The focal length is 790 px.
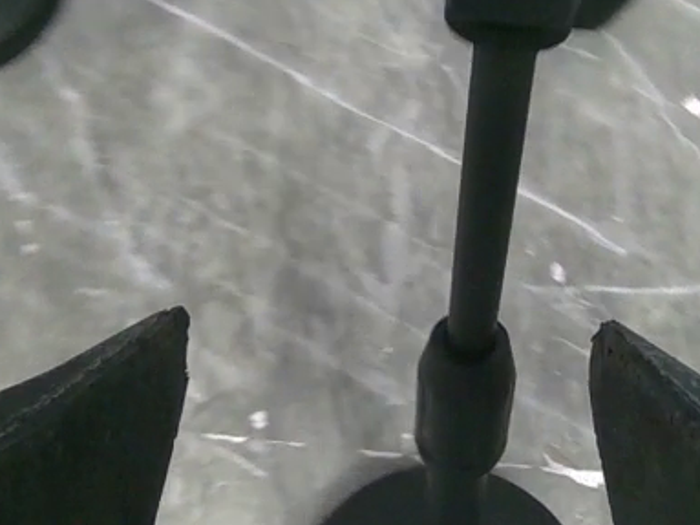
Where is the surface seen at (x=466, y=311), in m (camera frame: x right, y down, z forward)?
(0.026, 0.011, 0.172)

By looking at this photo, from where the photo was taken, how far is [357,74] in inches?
14.28

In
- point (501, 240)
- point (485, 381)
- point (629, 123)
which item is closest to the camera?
point (501, 240)

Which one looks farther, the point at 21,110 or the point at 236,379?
the point at 21,110

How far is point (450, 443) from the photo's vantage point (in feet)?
0.637

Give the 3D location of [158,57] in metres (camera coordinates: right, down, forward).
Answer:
(-0.086, -0.093, 0.364)

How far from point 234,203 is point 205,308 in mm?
47

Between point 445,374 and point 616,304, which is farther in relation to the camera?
point 616,304

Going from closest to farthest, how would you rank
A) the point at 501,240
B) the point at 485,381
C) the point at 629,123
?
the point at 501,240
the point at 485,381
the point at 629,123

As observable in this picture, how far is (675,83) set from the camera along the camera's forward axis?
1.186 ft

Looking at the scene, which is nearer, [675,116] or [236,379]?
[236,379]

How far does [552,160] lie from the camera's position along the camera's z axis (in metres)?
0.354

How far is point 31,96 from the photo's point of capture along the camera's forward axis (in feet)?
1.183

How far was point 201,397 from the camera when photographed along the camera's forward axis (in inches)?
13.17

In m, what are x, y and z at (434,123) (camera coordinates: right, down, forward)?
(0.039, -0.064, 0.358)

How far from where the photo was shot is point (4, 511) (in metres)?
0.088

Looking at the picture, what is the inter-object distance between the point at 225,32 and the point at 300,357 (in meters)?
0.153

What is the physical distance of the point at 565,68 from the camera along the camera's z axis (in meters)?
0.363

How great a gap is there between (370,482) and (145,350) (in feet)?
0.668

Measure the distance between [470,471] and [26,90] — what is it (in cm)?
26.9

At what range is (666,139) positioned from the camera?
35.6cm

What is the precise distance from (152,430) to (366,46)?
26.8cm
